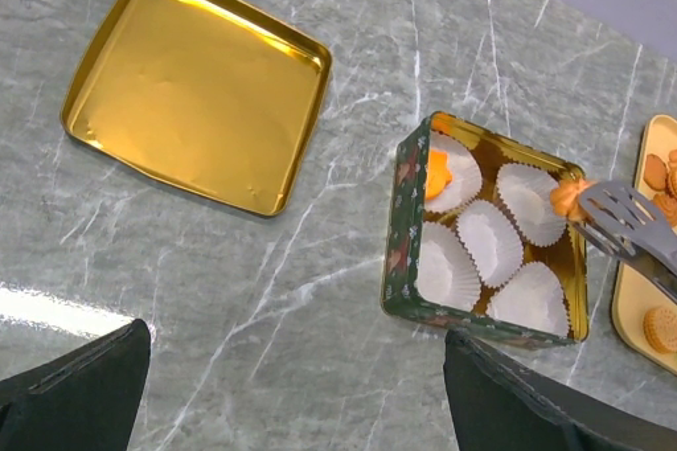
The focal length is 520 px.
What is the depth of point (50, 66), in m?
0.379
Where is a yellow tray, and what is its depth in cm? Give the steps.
Pixel: (195, 87)
Edge pixels: (93, 39), (306, 141)
Size in pixels = √((306 - 93)² + (141 - 39)²) = 236 px
True size ≈ 18.2 cm
Depth = focal length × true size / size in pixels = 520 × 18.2 / 236 = 40.1 cm
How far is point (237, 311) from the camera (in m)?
0.385
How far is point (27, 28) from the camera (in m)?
0.380
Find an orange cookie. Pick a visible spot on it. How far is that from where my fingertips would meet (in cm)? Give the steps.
Where the fingertips would meet: at (294, 338), depth ≈ 14.9 cm
Orange cookie: at (663, 326), depth ≈ 52.3 cm
Forward = object depth - fingertip depth = 52.3 - 14.9 = 37.4 cm
Right of the fingertips ≈ 36.1 cm
Down from the fingertips ≈ 3.2 cm
Straight-line distance = √(forward² + right² + down²) = √(37.4² + 36.1² + 3.2²) = 52.1 cm
